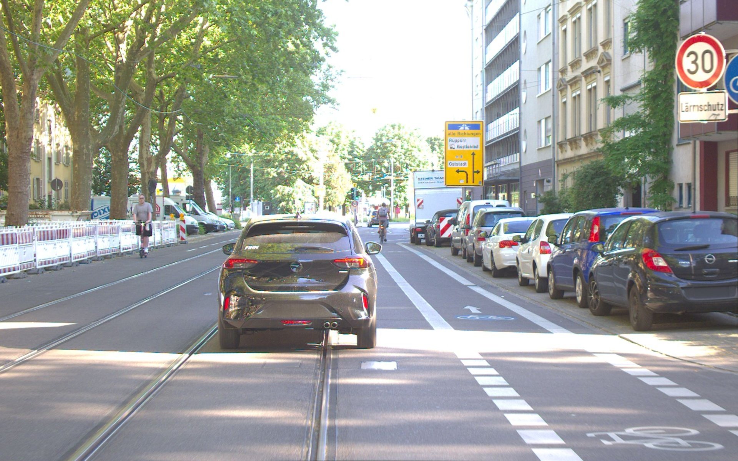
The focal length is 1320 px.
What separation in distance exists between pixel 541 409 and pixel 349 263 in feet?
12.6

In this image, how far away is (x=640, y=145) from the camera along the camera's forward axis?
40748mm

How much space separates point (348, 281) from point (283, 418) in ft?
12.7

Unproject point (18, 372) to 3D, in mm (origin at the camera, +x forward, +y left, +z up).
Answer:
(12045, 3187, -1332)

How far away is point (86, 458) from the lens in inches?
315

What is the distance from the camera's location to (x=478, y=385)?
37.1 feet

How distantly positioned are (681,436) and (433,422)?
1698mm

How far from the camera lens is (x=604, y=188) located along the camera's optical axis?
4391 cm

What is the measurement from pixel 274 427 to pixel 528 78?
7057 cm

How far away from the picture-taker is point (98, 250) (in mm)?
38334

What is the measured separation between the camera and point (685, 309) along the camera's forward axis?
16.0m

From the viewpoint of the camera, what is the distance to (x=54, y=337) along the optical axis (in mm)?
15217

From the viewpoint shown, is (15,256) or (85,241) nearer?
(15,256)

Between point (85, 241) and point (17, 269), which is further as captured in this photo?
point (85, 241)

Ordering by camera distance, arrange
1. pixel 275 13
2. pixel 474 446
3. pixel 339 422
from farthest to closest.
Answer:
1. pixel 275 13
2. pixel 339 422
3. pixel 474 446

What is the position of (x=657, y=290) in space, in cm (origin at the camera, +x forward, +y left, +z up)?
(1600, -353, -78)

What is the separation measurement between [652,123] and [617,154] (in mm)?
3720

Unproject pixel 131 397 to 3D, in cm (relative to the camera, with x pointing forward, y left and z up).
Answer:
(1048, 187, -136)

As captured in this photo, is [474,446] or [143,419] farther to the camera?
[143,419]

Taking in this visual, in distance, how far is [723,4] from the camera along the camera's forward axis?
113 ft

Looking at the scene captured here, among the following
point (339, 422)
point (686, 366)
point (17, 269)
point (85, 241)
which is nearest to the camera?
point (339, 422)

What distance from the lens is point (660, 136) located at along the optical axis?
40769 millimetres

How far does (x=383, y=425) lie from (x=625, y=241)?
9.57 meters
